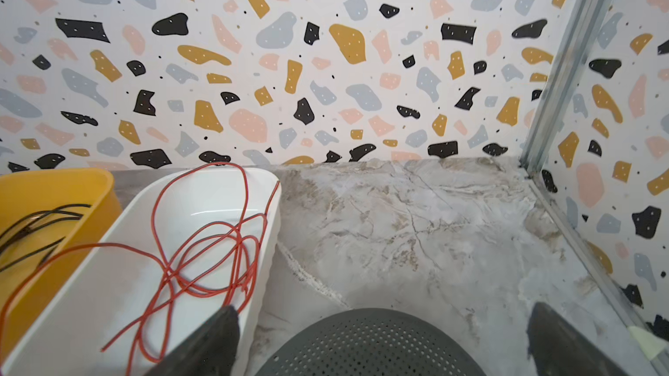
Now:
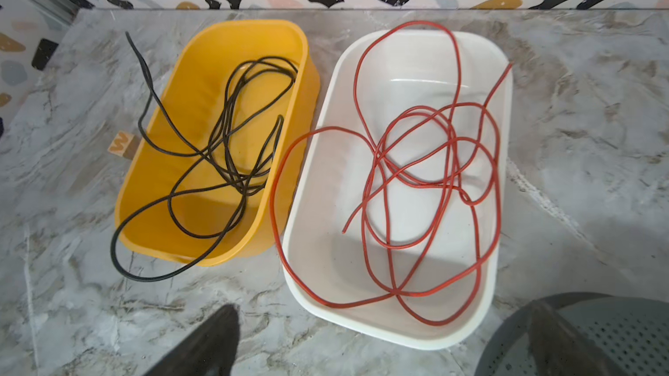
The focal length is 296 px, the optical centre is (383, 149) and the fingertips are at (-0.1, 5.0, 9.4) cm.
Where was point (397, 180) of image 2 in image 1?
[186, 294]
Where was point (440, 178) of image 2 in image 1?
[228, 283]
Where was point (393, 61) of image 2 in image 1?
[194, 197]
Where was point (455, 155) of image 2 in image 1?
[244, 260]
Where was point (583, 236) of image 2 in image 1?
[345, 304]
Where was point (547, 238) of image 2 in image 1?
[318, 313]
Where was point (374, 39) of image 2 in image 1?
[175, 177]
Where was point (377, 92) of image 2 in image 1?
[180, 224]
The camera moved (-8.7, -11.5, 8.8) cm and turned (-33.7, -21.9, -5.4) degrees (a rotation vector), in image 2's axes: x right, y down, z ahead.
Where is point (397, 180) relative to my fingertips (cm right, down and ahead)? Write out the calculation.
In image 1: (186, 294)
Lens distortion: small, but non-square pixels can throw off triangulation
Estimated depth ≈ 30.3 cm
Right of the camera ≈ 1.4 cm
Down from the camera ≈ 3.0 cm
Offset = (right, down, depth) − fingertips = (1.4, 3.0, 30.3) − (-0.1, 5.0, 9.4) = (1.5, -2.0, 20.9) cm
If I closed now, would that point be between the fingertips? no
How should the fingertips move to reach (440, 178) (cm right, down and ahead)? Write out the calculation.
In image 1: (228, 283)
Lens distortion: small, but non-square pixels can throw off triangulation
Estimated depth ≈ 29.4 cm
Right of the camera ≈ 5.7 cm
Down from the camera ≈ 2.7 cm
Offset = (right, down, depth) − fingertips = (5.7, 2.7, 29.4) − (-0.1, 5.0, 9.4) = (5.8, -2.3, 20.0) cm
If I closed now, would that point be between the fingertips? no
